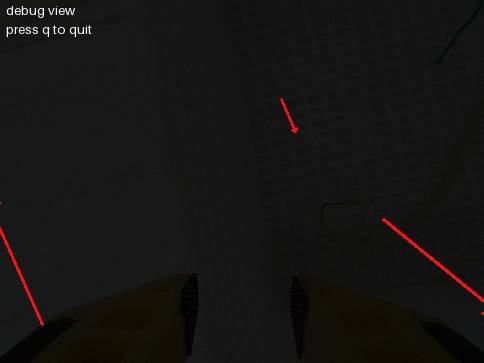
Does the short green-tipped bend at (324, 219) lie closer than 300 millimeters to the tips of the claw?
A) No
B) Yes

B)

